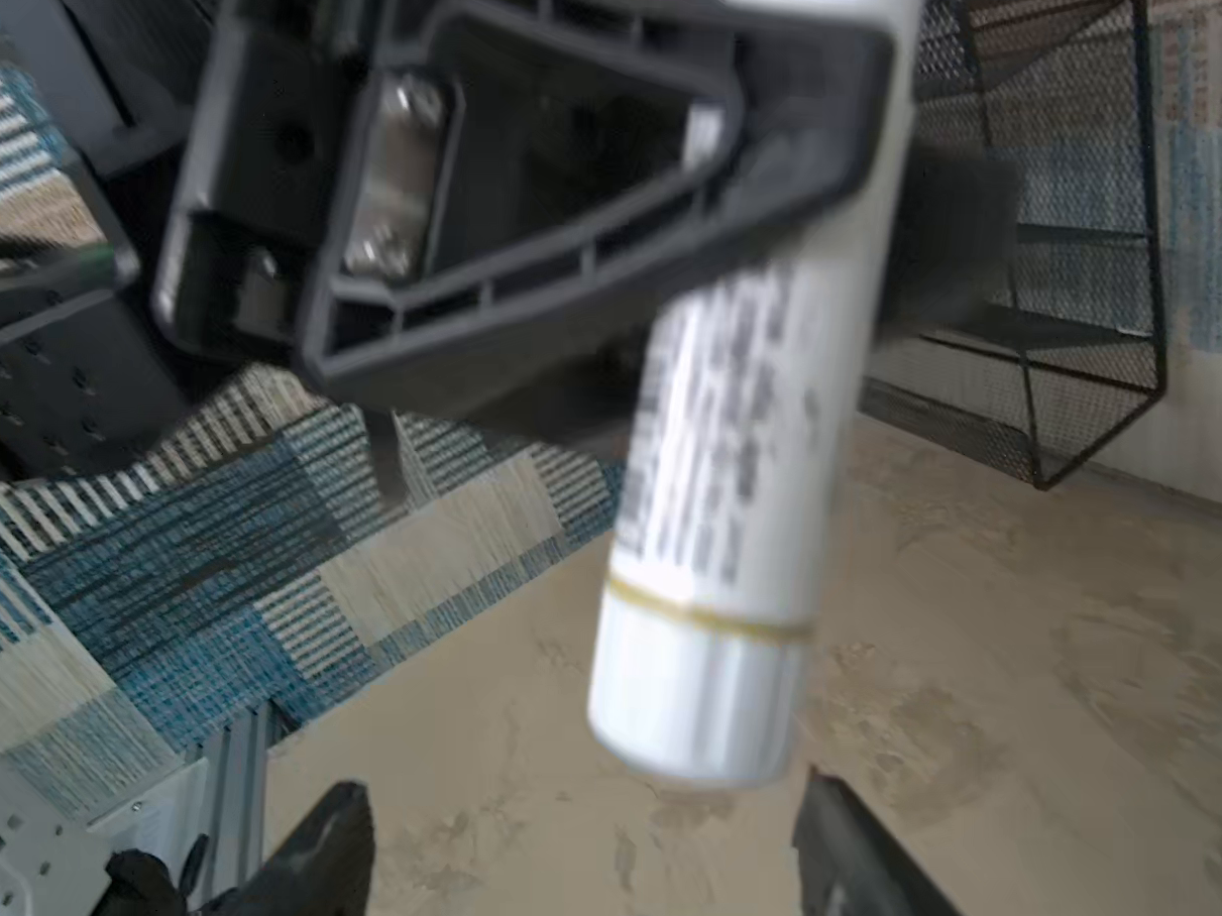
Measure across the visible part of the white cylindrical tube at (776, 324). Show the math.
True size ≈ 2.2 cm
Edge pixels: (671, 304), (868, 342)
Apparent size = √((868 − 671)² + (342 − 304)²) = 201 px
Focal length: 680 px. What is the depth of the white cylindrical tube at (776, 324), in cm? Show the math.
Depth = focal length × true size ÷ apparent size = 680 × 2.2 ÷ 201 = 7.4 cm
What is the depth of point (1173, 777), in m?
0.362
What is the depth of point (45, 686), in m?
0.648
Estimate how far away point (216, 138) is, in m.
0.101
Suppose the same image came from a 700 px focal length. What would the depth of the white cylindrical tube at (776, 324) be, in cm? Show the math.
Depth = focal length × true size ÷ apparent size = 700 × 2.2 ÷ 201 = 7.7 cm
